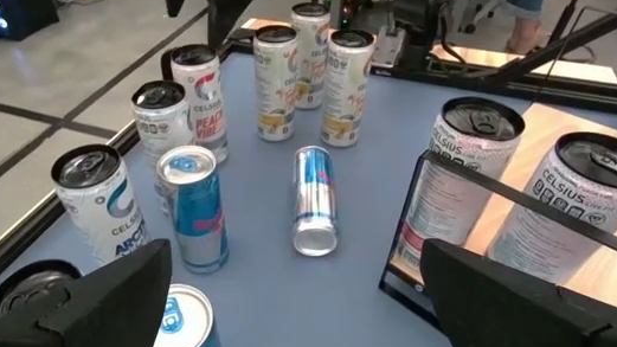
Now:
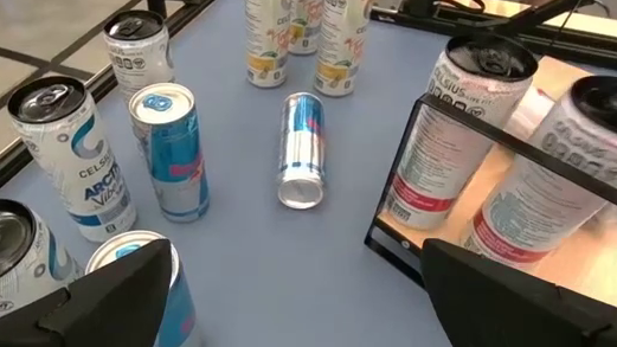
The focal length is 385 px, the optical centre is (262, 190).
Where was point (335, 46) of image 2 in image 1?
[339, 103]
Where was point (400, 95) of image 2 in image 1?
[402, 143]
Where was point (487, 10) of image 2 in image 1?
[476, 60]
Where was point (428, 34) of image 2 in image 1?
[422, 85]
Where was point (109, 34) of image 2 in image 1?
[136, 104]
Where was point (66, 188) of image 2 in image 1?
[99, 246]
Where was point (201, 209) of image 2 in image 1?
[222, 259]
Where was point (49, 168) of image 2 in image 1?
[85, 228]
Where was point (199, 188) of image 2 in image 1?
[220, 240]
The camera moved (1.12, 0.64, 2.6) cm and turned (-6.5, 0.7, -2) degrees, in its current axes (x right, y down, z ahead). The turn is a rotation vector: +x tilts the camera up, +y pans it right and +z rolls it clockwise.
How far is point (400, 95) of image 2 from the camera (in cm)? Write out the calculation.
Same point in image 1: (402, 143)
Lens distortion: small
Without the rotation = (402, 143) rotated by (6.5, -0.7, 2) degrees = (402, 103)
Disparity in y = 103 - 95 = 8 px, too small to triangulate
Depth by eye ~ 53.4 cm
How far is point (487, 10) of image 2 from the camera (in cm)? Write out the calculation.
Same point in image 1: (476, 60)
Lens distortion: small
Without the rotation = (476, 60) rotated by (6.5, -0.7, 2) degrees = (485, 18)
Disparity in y = 18 - 10 = 8 px, too small to triangulate
Depth by eye ~ 67.3 cm
